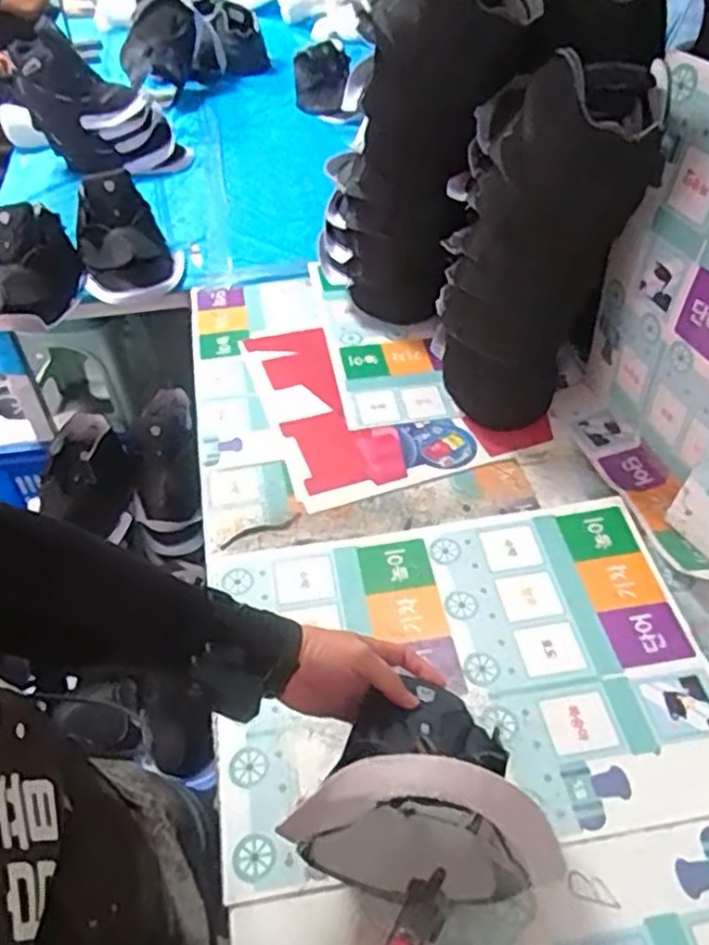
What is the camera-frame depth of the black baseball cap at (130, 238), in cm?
131.2
